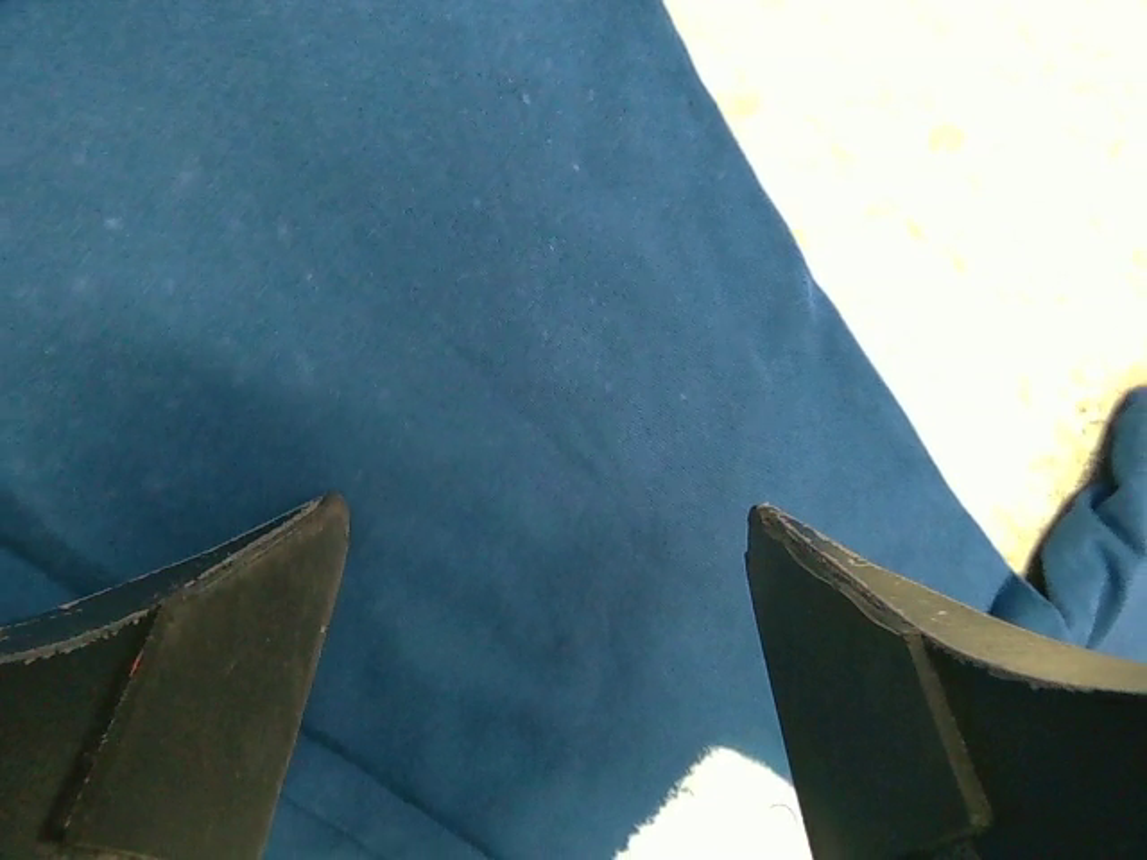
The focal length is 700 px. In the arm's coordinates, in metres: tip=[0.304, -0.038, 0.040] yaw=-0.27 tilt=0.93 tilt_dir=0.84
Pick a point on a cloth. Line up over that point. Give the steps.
Cloth: pixel (448, 264)
Going straight down, the gripper lands at: (493, 499)
Gap right in the picture ≈ -0.011 m
Gap up in the picture ≈ 0.056 m
Picture right, in the arm's axes = (cos(yaw), sin(yaw)) = (cos(-0.27), sin(-0.27)) = (0.964, -0.267)
Picture up, in the arm's axes = (-sin(yaw), cos(yaw)) = (0.267, 0.964)
Move = gap right × picture right + gap up × picture up = -0.011 × (0.964, -0.267) + 0.056 × (0.267, 0.964) = (0.004, 0.057) m
New position = tip + move = (0.304, -0.038) + (0.004, 0.057) = (0.308, 0.019) m
Length of the move = √(0.004² + 0.057²) = 0.057 m
Lined up before moving (within 0.02 m)? 0.057 ≥ 0.02, so no
